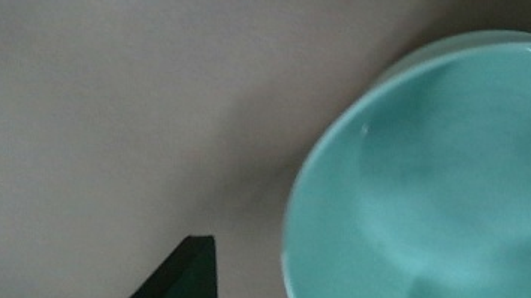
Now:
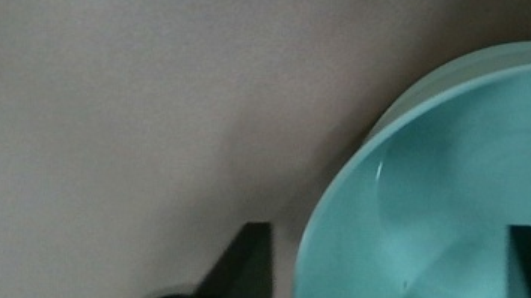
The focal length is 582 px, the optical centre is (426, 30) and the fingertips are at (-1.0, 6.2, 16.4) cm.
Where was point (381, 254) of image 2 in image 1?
[360, 217]
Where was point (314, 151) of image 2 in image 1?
[305, 122]
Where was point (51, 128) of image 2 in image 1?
[69, 97]
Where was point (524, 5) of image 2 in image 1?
out of view
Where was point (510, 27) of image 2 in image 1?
[481, 15]
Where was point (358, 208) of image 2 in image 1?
[340, 174]
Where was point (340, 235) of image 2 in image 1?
[324, 199]
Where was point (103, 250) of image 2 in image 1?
[112, 213]
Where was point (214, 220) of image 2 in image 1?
[213, 185]
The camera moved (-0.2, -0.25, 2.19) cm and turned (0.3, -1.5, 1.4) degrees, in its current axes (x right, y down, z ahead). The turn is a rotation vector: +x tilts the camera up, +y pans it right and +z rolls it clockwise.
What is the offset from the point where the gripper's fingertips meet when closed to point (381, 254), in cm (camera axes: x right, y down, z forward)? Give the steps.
In image 1: (360, 217)
Lens distortion: small
Corrected for the turn = (360, 217) rotated by (-0.3, 1.5, -1.4) degrees = (380, 221)
Shift in y = 221 - 254 = -33 px
Pixels from centre = 221 - 30 = 191 px
Depth = (focal length * move down - pixels from centre * move ahead) / shift = (582 * (-0.25) - 191 * 2.19) / (-33) = (-145.5 - 418.29) / (-33) = -563.79 / (-33) = 17.1 cm
Right of the camera = (x - centre x) * depth / focal length = (381 - 426) * 17.1 / 582 = -1.3 cm
Down from the camera = (y - centre y) * depth / focal length = (254 - 30) * 17.1 / 582 = 6.6 cm
From the fingertips = (right, down, depth) - fingertips = (-1.3, 6.6, 17.1) - (-1.0, 6.2, 16.4) = (-0.3, 0.4, 0.7) cm
Would closing now pinch that exact spot? maybe
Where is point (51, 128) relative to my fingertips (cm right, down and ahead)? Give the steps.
In image 1: (69, 97)
Lens distortion: small
Corrected for the turn = (69, 97) rotated by (-0.3, 1.5, -1.4) degrees = (91, 107)
Shift in x = 91 - 51 = 40 px
Pixels from centre = 91 - 426 = -335 px
Depth = (focal length * move right - pixels from centre * move ahead) / shift = (582 * (-0.2) - (-335) * 2.19) / 40 = (-116.4 - (-733.65)) / 40 = 617.25 / 40 = 15.4 cm
Right of the camera = (x - centre x) * depth / focal length = (51 - 426) * 15.4 / 582 = -9.9 cm
Down from the camera = (y - centre y) * depth / focal length = (128 - 30) * 15.4 / 582 = 2.6 cm
From the fingertips = (right, down, depth) - fingertips = (-9.9, 2.6, 15.4) - (-1.0, 6.2, 16.4) = (-8.9, -3.6, -1.0) cm
Would closing now pinch that exact spot? no
